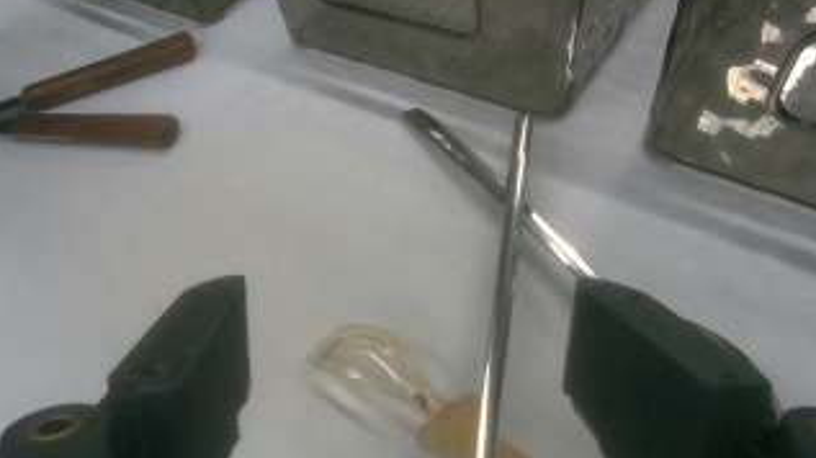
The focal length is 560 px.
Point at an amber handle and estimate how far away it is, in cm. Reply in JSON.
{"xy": [119, 129], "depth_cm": 26.7}
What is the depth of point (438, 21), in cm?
21.8
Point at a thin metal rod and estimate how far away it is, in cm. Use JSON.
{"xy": [523, 129], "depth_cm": 22.4}
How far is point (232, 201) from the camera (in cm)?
23.8
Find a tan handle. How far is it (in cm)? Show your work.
Position in the image: (171, 50)
Endpoints: (21, 102), (191, 44)
Size in the image = √((191 − 21)² + (102 − 44)²) = 180 px
Actual size ≈ 9.8 cm
Depth = focal length × actual size ÷ size in the image = 560 × 9.8 ÷ 180 = 30.5 cm
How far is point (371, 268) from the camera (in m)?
0.20
